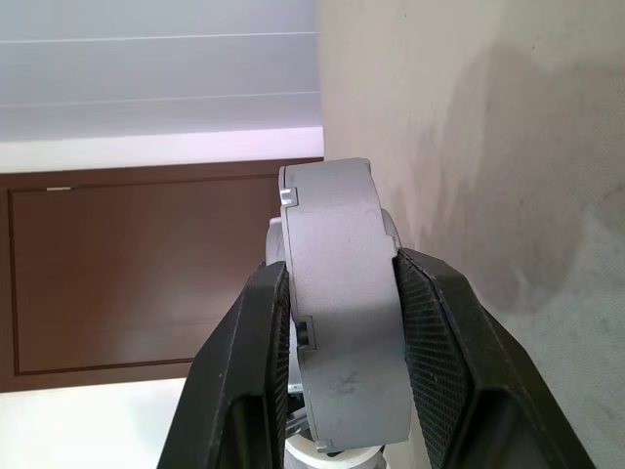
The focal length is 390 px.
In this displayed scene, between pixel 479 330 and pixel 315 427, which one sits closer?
pixel 479 330

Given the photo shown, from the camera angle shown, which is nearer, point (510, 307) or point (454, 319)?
point (454, 319)

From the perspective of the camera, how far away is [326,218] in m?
0.10

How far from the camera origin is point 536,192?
0.363 ft

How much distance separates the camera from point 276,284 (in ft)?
0.25

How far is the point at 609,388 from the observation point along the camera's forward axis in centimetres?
9.0

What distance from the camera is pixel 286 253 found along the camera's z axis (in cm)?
9.4

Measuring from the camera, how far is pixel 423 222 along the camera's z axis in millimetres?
207

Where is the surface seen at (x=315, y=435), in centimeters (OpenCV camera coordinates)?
(0.2, 5.2, 9.9)

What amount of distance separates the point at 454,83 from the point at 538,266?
0.275 ft

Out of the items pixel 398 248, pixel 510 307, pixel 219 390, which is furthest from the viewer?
pixel 510 307

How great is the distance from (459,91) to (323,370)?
122 mm

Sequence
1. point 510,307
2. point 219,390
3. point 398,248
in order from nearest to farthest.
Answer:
point 219,390 < point 398,248 < point 510,307

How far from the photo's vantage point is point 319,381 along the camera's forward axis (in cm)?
9.3

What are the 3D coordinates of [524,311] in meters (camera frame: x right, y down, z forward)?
(0.067, 0.024, 0.119)

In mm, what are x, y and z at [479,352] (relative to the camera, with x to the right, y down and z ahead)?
(28, 19, 62)

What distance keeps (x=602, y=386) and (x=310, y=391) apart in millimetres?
71

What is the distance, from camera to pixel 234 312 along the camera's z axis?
7.5 centimetres

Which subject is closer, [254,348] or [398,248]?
[254,348]

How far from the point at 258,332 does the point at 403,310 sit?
0.109 ft

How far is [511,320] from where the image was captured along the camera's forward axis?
12.7cm

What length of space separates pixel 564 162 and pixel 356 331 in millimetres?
70

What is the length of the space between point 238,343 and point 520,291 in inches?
3.75
